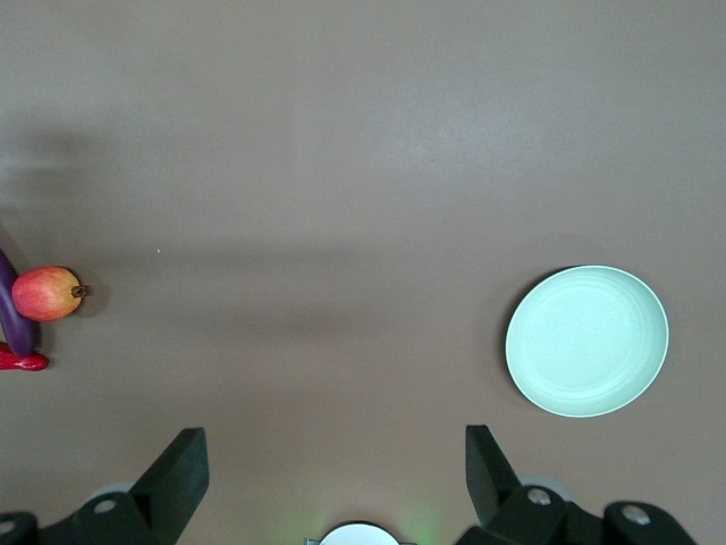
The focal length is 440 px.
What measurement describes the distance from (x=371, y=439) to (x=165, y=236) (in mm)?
436

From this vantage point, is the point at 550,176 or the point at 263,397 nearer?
the point at 550,176

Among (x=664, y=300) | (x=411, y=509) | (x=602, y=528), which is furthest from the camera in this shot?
(x=411, y=509)

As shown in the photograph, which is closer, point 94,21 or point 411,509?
point 94,21

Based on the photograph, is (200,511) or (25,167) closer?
(25,167)

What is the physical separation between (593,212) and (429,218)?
224 mm

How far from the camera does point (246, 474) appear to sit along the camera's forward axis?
0.706 metres

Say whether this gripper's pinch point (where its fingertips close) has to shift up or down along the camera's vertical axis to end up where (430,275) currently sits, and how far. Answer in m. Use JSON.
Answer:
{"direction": "up", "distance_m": 0.058}

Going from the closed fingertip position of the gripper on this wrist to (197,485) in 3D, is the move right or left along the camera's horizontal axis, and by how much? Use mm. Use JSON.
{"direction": "left", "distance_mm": 43}

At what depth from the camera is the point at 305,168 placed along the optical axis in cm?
60.4

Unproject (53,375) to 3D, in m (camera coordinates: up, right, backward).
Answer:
(-0.159, -0.492, -0.686)

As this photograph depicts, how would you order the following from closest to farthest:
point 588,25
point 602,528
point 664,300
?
point 602,528 → point 588,25 → point 664,300

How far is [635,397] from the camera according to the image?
2.034 feet

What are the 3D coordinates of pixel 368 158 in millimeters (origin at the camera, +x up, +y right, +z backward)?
(158, 3, -597)

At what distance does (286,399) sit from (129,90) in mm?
493

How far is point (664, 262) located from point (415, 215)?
13.88 inches

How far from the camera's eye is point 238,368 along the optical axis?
2.195 feet

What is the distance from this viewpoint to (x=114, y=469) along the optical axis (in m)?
0.717

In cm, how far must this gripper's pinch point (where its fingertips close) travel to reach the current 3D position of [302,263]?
48.1

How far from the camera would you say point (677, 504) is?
0.680m

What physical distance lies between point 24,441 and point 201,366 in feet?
1.103

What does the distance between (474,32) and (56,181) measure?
2.013 ft

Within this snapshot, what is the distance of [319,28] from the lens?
56.7 cm

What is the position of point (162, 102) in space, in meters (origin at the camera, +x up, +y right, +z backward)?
(0.234, -0.277, -0.595)

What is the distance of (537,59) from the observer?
1.841 feet

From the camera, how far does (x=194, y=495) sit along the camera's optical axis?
13.8cm

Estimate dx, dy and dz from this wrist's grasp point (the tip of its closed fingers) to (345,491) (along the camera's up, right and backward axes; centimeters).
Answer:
(-29.0, -2.2, -54.1)
